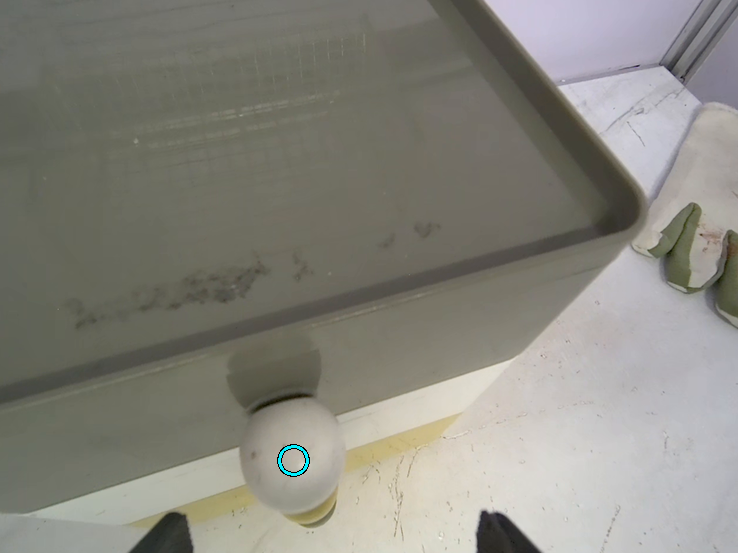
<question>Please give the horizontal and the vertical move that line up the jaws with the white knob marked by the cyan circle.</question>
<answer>Left by 1 cm and up by 1 cm</answer>
